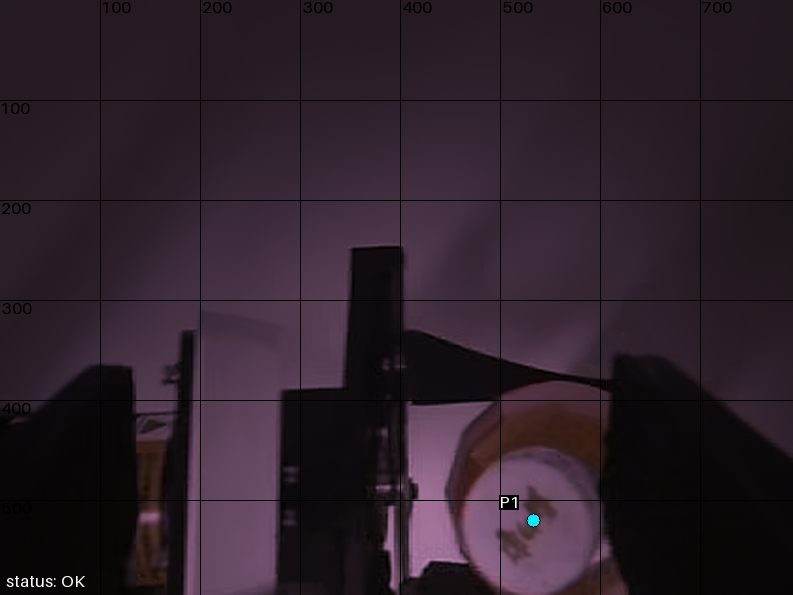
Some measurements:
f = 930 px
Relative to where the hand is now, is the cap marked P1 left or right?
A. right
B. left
A
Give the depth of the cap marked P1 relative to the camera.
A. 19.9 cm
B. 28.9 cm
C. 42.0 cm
A
